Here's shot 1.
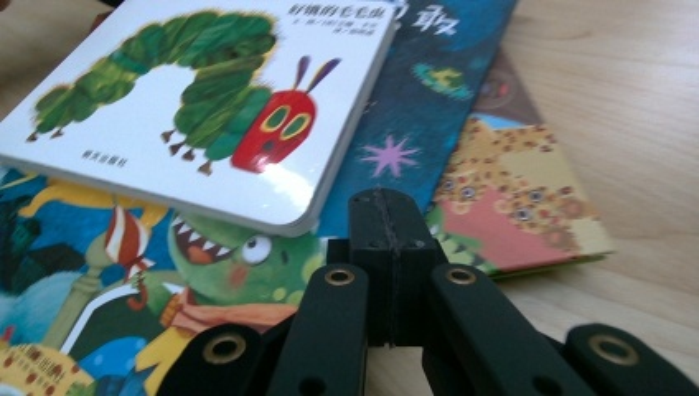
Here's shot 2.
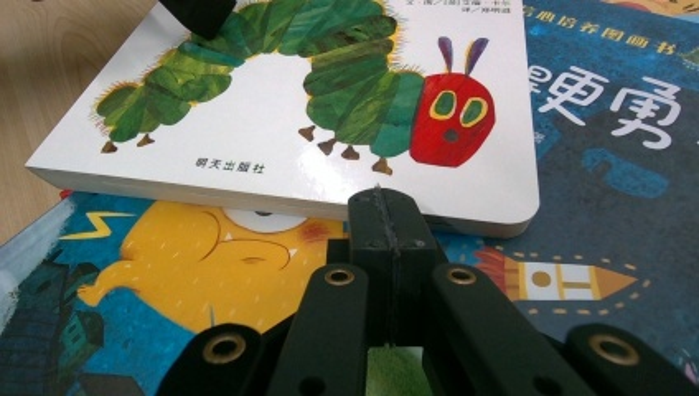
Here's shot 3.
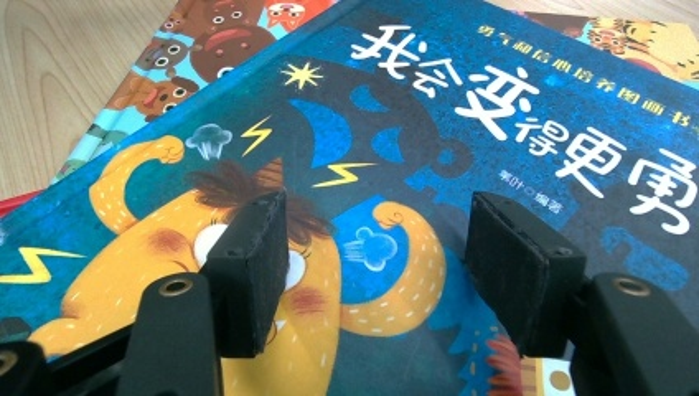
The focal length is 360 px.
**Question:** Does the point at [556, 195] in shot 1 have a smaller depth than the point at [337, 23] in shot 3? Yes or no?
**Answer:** Yes.

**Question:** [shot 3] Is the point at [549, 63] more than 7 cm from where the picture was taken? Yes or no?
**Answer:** Yes.

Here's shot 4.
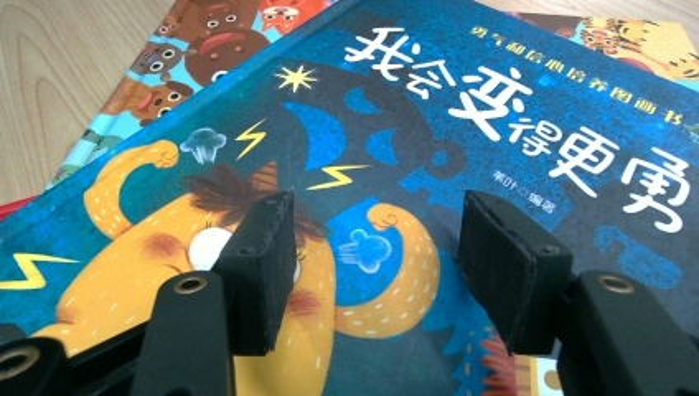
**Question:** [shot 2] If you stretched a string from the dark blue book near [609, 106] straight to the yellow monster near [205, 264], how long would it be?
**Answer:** 15.3 cm.

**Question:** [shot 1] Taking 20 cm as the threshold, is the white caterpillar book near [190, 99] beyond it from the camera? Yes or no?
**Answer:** No.

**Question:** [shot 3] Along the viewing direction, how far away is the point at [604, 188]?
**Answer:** 12.1 cm.

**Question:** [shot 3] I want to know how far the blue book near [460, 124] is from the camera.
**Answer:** 13.6 cm.

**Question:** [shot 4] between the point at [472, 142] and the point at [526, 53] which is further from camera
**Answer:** The point at [526, 53].

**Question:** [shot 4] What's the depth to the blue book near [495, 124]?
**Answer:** 13.6 cm.

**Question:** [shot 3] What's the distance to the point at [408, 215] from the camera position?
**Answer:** 11.6 cm.

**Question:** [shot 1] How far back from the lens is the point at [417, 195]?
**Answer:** 12.9 cm.

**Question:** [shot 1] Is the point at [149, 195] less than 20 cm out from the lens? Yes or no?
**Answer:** Yes.

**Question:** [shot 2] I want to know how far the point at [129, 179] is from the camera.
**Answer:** 10.9 cm.

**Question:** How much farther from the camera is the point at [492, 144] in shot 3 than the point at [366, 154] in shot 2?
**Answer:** 2.7 cm.

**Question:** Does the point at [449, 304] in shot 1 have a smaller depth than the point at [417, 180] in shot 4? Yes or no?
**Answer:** Yes.

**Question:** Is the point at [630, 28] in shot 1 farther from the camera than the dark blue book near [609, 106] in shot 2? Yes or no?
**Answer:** Yes.

